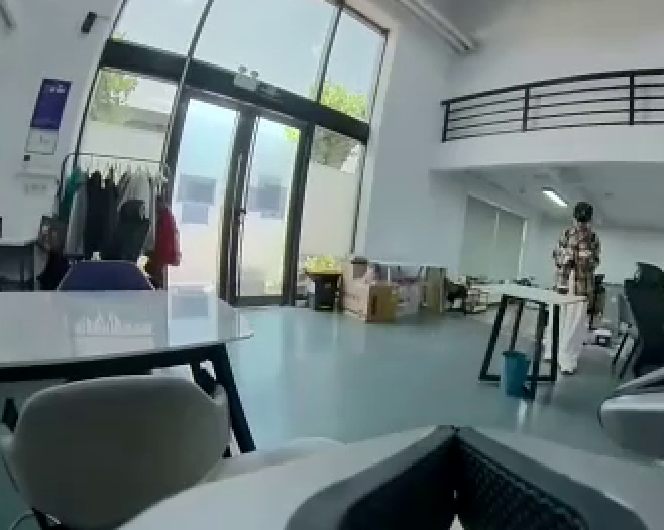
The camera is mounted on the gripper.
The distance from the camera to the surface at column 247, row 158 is 3.66 m.
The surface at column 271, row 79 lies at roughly 3.65 m from the camera.
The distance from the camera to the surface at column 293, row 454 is 0.66 m.
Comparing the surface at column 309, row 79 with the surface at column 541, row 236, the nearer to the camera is the surface at column 309, row 79.
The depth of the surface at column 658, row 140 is 1.85 m.
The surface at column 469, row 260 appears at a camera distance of 5.69 m.
